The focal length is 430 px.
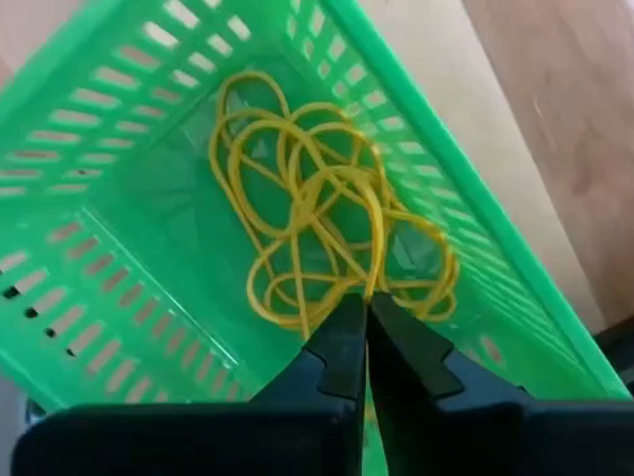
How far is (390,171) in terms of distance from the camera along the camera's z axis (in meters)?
0.135

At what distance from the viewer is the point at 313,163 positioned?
0.138 metres

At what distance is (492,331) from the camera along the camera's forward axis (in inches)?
5.89

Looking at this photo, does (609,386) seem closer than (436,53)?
Yes

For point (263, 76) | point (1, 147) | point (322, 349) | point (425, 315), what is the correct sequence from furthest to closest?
point (425, 315), point (263, 76), point (1, 147), point (322, 349)

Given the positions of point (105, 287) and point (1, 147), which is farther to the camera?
point (105, 287)

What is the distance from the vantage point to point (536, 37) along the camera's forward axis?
0.431 ft

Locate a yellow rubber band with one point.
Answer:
[363, 280]

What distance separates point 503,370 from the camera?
5.49 inches

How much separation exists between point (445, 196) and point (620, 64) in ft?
0.275

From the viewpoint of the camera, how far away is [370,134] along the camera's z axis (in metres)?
0.126

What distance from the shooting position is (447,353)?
0.072 metres

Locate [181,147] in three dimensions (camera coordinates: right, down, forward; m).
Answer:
(-0.044, -0.029, 0.140)

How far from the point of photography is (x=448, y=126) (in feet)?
0.460

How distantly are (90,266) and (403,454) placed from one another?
0.366 feet

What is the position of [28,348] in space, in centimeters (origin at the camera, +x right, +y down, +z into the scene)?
(-7.1, 2.7, 10.7)

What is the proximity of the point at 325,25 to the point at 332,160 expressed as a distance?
0.051 m

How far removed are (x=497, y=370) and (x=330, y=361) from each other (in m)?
0.097

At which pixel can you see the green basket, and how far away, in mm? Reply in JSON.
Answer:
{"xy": [98, 225], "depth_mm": 146}
